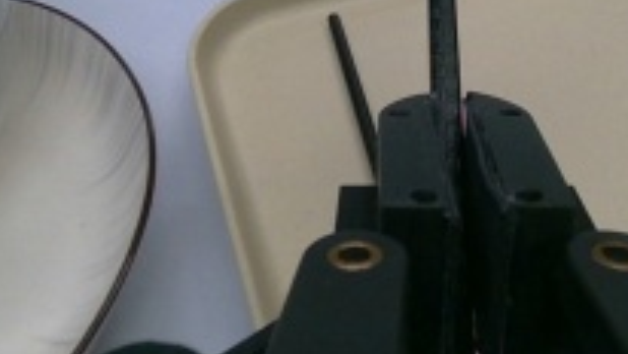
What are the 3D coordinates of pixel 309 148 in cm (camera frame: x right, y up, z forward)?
(-0.1, 0.9, 21.0)

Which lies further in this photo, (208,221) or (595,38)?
(595,38)

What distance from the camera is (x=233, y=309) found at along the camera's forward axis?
183 millimetres

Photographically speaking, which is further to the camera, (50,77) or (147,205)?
(50,77)

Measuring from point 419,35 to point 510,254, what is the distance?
17.3cm

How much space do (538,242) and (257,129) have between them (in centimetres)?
15.0

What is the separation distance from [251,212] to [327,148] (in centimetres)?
3.2

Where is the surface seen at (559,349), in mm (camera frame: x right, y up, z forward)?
(29, -20, 78)

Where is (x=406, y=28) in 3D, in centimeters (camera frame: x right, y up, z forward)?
(3.5, 5.5, 23.9)

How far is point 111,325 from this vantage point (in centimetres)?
18.3

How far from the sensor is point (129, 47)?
248 millimetres

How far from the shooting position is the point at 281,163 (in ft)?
0.68

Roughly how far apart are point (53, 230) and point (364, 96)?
0.10 m

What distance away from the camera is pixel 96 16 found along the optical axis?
0.26 meters

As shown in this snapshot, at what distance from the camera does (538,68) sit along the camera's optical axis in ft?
0.73

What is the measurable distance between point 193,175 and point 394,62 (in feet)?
0.26

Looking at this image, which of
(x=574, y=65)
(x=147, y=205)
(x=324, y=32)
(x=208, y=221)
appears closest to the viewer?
(x=147, y=205)

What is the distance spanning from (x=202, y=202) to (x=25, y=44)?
3.05 inches

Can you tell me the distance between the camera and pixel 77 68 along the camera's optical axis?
0.21m

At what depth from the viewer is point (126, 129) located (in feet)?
0.64

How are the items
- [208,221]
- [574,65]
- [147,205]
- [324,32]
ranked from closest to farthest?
[147,205]
[208,221]
[574,65]
[324,32]

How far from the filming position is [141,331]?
0.18 metres

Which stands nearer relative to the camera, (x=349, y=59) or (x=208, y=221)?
(x=208, y=221)
